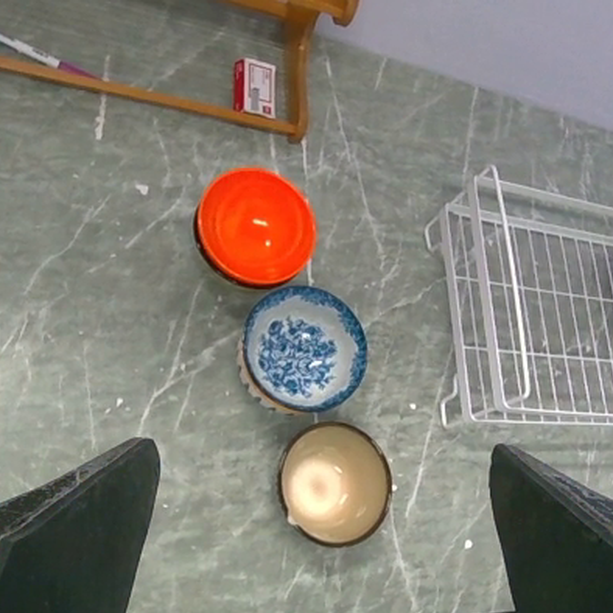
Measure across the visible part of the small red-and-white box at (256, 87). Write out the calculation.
Physical size ~ 4.5 cm
Opposite edges: (234, 87), (274, 87)
Size in pixels = 274 - 234 = 40 px
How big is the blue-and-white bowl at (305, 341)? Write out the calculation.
Physical size ~ 11.8 cm
Opposite edges: (304, 287), (304, 411)
Size in pixels = 411 - 287 = 124 px
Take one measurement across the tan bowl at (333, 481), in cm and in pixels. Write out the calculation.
Physical size ~ 11.0 cm
Opposite edges: (335, 423), (335, 545)
Size in pixels = 545 - 423 = 122 px
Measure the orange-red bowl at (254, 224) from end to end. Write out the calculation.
Physical size ~ 11.5 cm
Opposite edges: (195, 227), (315, 227)
Size in pixels = 315 - 195 = 120 px
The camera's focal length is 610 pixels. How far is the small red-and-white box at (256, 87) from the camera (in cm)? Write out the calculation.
Depth = focal length * physical size / size in pixels = 610 * 4.5 / 40 = 68.6 cm
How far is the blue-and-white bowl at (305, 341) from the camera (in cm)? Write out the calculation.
Depth = focal length * physical size / size in pixels = 610 * 11.8 / 124 = 58.0 cm
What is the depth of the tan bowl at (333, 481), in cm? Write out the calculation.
Depth = focal length * physical size / size in pixels = 610 * 11.0 / 122 = 55.0 cm
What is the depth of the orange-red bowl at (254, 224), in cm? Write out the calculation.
Depth = focal length * physical size / size in pixels = 610 * 11.5 / 120 = 58.5 cm
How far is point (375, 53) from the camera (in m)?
0.80
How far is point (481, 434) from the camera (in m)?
0.70
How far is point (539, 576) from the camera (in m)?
0.11
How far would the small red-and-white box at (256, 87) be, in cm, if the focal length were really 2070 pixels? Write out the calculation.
Depth = focal length * physical size / size in pixels = 2070 * 4.5 / 40 = 232.9 cm
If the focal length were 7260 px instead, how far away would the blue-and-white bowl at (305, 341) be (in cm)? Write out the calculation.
Depth = focal length * physical size / size in pixels = 7260 * 11.8 / 124 = 690.9 cm
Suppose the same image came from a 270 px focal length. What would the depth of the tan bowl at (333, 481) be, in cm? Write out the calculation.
Depth = focal length * physical size / size in pixels = 270 * 11.0 / 122 = 24.3 cm
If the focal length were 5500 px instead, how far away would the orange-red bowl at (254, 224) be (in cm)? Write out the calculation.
Depth = focal length * physical size / size in pixels = 5500 * 11.5 / 120 = 527.1 cm
